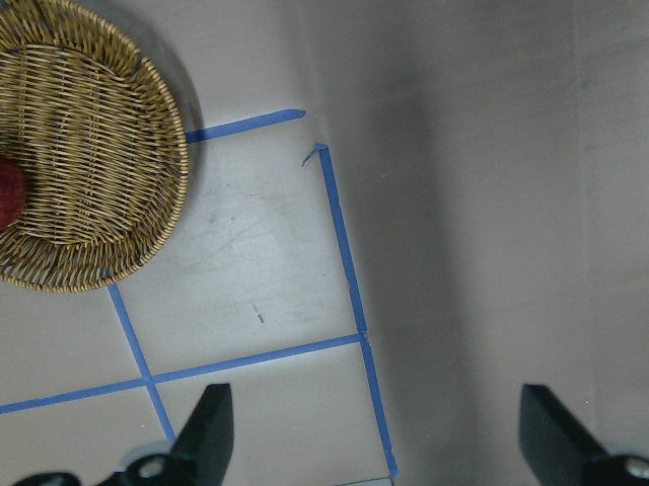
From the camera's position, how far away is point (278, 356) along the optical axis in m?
0.510

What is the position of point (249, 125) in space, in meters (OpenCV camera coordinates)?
(-0.076, -0.107, 0.431)

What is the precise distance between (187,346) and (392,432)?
9.91 inches

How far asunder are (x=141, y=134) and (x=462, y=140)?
0.293 meters

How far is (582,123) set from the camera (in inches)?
17.20

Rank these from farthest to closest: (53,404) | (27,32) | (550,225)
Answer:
1. (53,404)
2. (550,225)
3. (27,32)

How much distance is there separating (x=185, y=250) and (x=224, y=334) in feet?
0.327

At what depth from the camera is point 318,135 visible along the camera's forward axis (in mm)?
435

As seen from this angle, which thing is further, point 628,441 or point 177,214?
point 628,441

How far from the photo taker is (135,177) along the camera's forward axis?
0.439 meters

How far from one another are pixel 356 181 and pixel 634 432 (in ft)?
1.464

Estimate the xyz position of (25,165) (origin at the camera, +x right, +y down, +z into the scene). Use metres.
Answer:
(-0.280, -0.070, 0.430)

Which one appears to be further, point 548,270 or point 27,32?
point 548,270

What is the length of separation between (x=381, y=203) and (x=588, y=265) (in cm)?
22.5

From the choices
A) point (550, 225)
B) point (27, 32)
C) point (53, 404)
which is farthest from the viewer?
point (53, 404)

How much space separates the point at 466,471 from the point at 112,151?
52.4cm

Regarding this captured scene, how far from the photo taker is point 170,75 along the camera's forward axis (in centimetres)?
41.6

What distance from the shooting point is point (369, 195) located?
1.493 feet

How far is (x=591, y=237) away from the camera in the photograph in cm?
47.4

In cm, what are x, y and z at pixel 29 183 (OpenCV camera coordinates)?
(-28.1, -5.5, 43.6)

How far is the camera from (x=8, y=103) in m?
0.415

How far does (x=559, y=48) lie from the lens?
0.415m

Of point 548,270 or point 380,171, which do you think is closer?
point 380,171
